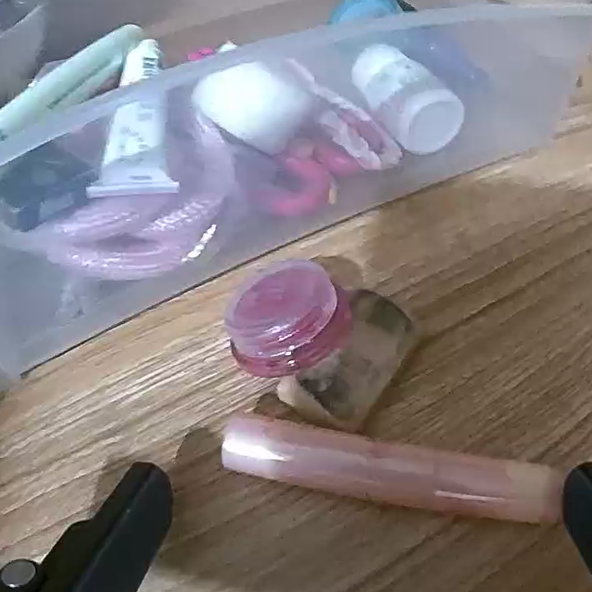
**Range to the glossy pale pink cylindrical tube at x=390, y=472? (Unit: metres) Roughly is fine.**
approximately 0.11 m

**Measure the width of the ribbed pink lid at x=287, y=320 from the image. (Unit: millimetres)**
approximately 33 mm

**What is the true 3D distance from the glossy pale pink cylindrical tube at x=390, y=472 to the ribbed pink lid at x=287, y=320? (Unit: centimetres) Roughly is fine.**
approximately 5 cm

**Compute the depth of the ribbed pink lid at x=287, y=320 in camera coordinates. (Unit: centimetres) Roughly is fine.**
approximately 13 cm

